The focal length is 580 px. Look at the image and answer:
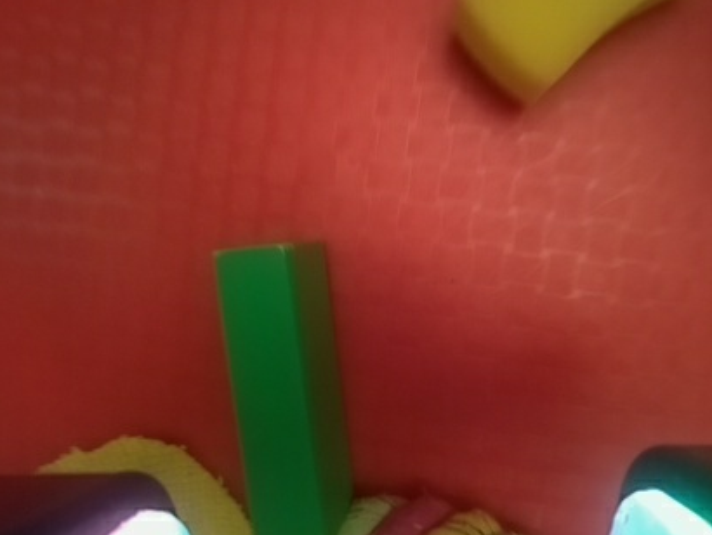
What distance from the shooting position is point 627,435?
5.04 inches

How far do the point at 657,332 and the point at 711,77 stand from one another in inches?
2.34

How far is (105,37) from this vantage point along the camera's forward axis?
0.473 feet

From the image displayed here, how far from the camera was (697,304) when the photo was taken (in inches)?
4.95

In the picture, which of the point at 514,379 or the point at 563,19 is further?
the point at 514,379

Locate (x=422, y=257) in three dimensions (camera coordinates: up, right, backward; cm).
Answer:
(0.2, 1.6, -13.4)

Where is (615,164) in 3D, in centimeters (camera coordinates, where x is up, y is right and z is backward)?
(2.4, 5.9, -12.8)

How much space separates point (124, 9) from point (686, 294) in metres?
0.152

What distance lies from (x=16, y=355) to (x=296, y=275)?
0.298 feet

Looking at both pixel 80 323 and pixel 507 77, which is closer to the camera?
pixel 507 77

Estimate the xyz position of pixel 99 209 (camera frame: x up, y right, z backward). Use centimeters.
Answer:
(1.5, -6.4, -14.6)

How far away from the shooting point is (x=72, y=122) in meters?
0.146

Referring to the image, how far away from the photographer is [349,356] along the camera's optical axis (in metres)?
0.137

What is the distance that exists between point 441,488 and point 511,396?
0.091 feet

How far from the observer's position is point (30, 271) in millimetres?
149

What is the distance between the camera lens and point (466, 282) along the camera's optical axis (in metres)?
0.133

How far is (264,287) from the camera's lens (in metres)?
0.107

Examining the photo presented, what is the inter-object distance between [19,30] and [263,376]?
114mm

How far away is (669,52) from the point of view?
0.126 meters

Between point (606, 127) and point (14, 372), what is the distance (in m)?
0.161
